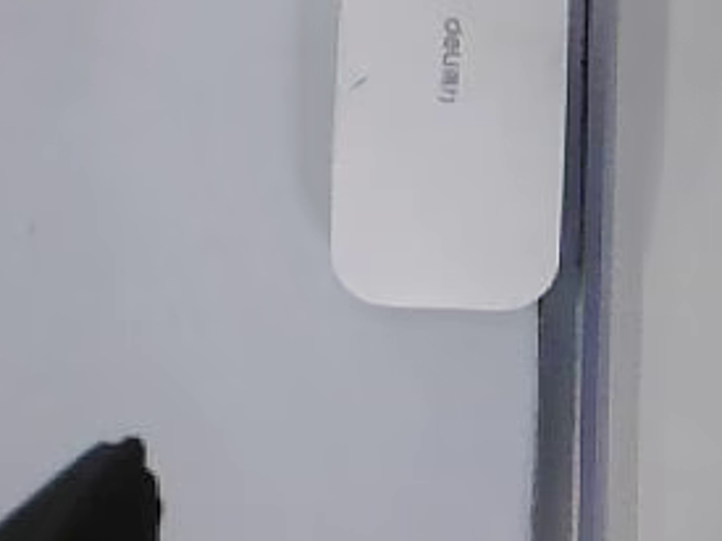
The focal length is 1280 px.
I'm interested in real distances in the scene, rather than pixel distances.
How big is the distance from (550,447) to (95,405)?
0.130m

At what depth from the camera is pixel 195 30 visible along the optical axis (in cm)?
38.5

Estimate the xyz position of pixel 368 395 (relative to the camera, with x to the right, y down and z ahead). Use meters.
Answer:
(0.002, 0.036, 0.370)

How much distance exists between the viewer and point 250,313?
0.376 metres

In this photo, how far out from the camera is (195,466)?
0.376m

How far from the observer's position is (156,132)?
0.385m

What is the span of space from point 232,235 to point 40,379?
2.68 inches

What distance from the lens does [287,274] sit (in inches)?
14.80

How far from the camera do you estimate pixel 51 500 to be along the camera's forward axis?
108 millimetres

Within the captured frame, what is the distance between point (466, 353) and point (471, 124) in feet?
0.223

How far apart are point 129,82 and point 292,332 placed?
0.289 ft

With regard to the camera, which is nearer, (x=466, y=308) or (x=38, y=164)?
(x=466, y=308)

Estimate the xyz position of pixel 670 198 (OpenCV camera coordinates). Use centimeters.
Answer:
(9.1, -2.1, 37.0)

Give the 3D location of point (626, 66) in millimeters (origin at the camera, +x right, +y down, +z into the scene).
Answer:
(78, -60, 374)

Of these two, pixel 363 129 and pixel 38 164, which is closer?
pixel 363 129

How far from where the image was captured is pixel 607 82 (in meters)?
0.373

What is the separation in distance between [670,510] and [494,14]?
14.9 cm

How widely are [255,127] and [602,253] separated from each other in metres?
0.108

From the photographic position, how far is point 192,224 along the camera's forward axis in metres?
0.381

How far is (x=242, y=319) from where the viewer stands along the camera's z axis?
1.236ft
